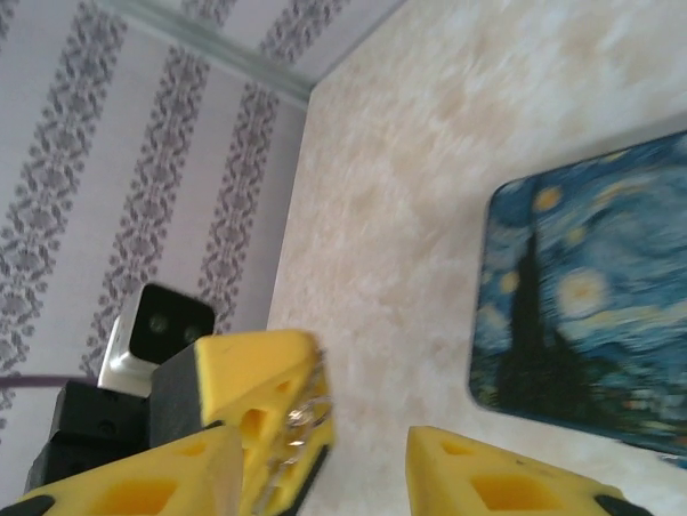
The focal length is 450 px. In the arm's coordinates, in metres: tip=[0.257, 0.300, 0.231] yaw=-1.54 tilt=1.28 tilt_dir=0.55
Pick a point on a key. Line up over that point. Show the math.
Key: pixel (306, 418)
Where the gripper would land: right of the image
Gap right in the image ≈ -0.045 m
Gap up in the image ≈ 0.017 m
Image right, in the arm's axes = (cos(yaw), sin(yaw)) = (cos(-1.54), sin(-1.54)) = (0.031, -1.000)
Image up, in the arm's axes = (-sin(yaw), cos(yaw)) = (1.000, 0.031)
Move = gap right · image right + gap up · image up = -0.045 · (0.031, -1.000) + 0.017 · (1.000, 0.031) = (0.016, 0.046) m
New position = tip + move = (0.257, 0.300) + (0.016, 0.046) = (0.273, 0.346) m
Length of the move = √(0.016² + 0.046²) = 0.049 m
Lined up already (within 0.02 m)? 0.049 ≥ 0.02, so no
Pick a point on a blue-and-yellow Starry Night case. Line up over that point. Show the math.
Blue-and-yellow Starry Night case: pixel (584, 308)
Where the gripper would land: right of the image
Gap right in the image ≈ -0.009 m
Gap up in the image ≈ 0.072 m
Image right, in the arm's axes = (cos(yaw), sin(yaw)) = (cos(-1.54), sin(-1.54)) = (0.031, -1.000)
Image up, in the arm's axes = (-sin(yaw), cos(yaw)) = (1.000, 0.031)
Move = gap right · image right + gap up · image up = -0.009 · (0.031, -1.000) + 0.072 · (1.000, 0.031) = (0.072, 0.011) m
New position = tip + move = (0.257, 0.300) + (0.072, 0.011) = (0.329, 0.311) m
Length of the move = √(0.072² + 0.011²) = 0.073 m
Lined up already (within 0.02 m)? 0.073 ≥ 0.02, so no
